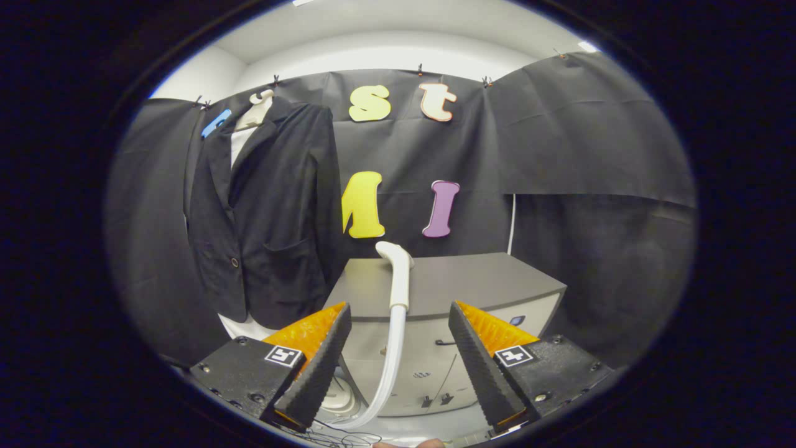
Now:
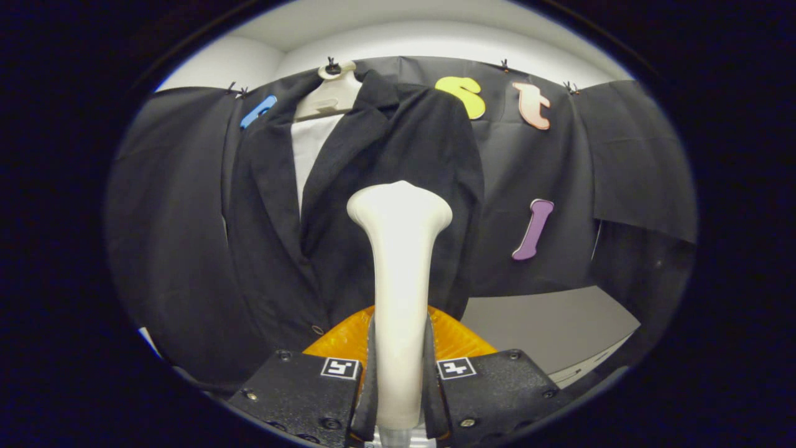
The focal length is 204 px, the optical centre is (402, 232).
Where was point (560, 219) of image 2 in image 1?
[471, 199]
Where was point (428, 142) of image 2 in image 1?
[296, 137]
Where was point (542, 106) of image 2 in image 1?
[447, 101]
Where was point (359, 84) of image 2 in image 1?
[269, 106]
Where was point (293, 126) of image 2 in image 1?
[233, 134]
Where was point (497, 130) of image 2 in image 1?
[400, 126]
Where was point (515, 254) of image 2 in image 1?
[425, 231]
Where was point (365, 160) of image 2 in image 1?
[262, 150]
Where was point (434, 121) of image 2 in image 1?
[303, 124]
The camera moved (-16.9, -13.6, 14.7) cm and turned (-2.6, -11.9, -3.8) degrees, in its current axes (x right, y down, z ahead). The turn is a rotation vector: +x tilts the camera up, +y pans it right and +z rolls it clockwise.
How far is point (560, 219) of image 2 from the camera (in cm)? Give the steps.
Same point in image 1: (471, 199)
Lens distortion: too large to triangulate
Depth ≈ 69.5 cm
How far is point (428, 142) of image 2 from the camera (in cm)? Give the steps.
Same point in image 1: (296, 137)
Lens distortion: too large to triangulate
Depth ≈ 23.4 cm
